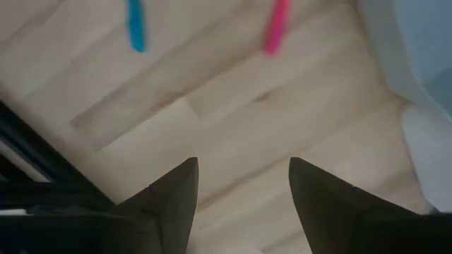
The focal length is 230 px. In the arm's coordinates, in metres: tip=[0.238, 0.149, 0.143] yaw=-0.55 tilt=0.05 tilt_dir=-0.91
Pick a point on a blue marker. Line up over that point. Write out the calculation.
Blue marker: at (135, 25)
Going straight down, the gripper lands at: (227, 93)
Error right in the picture: about -0.092 m
Error up in the picture: about 0.070 m
Picture right, in the arm's axes = (cos(yaw), sin(yaw)) = (cos(-0.55), sin(-0.55)) = (0.853, -0.523)
Picture up, in the arm's axes = (-sin(yaw), cos(yaw)) = (0.523, 0.853)
Move = error right * picture right + error up * picture up = -0.092 * (0.853, -0.523) + 0.070 * (0.523, 0.853) = (-0.042, 0.108) m
New position = tip + move = (0.238, 0.149) + (-0.042, 0.108) = (0.196, 0.257) m
Distance to move = sqrt((-0.042)^2 + 0.108^2) = 0.116 m
Lined up to begin with (within 0.02 m)? 0.116 >= 0.02, so no
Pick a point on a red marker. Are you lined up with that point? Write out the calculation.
Red marker: at (277, 29)
Going straight down, the gripper lands at: (227, 93)
Error right in the picture: about 0.049 m
Error up in the picture: about 0.066 m
Picture right, in the arm's axes = (cos(yaw), sin(yaw)) = (cos(-0.55), sin(-0.55)) = (0.853, -0.523)
Picture up, in the arm's axes = (-sin(yaw), cos(yaw)) = (0.523, 0.853)
Move = error right * picture right + error up * picture up = 0.049 * (0.853, -0.523) + 0.066 * (0.523, 0.853) = (0.076, 0.031) m
New position = tip + move = (0.238, 0.149) + (0.076, 0.031) = (0.314, 0.180) m
Distance to move = sqrt(0.076^2 + 0.031^2) = 0.082 m
Lined up (within 0.02 m)? 0.082 >= 0.02, so no
